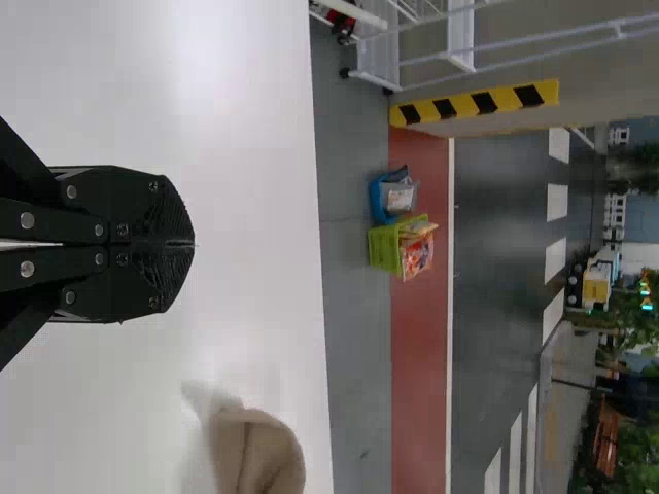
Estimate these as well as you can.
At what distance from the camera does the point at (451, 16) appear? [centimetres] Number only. 156.9
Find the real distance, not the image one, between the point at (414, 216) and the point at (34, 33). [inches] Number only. 82.8
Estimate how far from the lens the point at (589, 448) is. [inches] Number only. 369.6
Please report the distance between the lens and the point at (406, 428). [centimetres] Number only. 249.7
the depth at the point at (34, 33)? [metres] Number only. 0.247
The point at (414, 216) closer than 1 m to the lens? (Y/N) N
